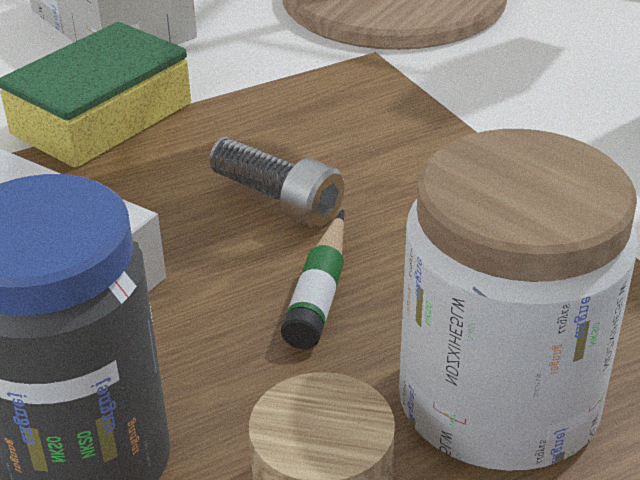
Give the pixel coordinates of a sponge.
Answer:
(95, 92)

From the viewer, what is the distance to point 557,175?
366mm

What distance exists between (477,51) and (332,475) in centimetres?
38.0

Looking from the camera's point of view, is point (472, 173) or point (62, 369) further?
point (472, 173)

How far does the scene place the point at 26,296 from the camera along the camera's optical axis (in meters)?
0.316

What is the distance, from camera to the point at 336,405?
382 millimetres

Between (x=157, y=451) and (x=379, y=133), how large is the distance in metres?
0.263

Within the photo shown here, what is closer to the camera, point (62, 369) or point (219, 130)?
point (62, 369)

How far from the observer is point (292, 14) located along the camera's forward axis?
698 millimetres

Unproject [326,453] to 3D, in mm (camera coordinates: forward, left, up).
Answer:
(364, -2, -73)

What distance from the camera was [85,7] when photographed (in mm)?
645

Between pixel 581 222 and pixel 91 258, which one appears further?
pixel 581 222

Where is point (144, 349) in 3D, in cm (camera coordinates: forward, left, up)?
(35.7, 5.9, -3.7)

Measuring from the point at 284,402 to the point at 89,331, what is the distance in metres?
0.085

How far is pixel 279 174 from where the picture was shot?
519 millimetres

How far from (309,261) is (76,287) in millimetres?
171

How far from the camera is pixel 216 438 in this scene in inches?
16.36

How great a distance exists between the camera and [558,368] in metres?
0.363

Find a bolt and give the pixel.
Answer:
(278,179)
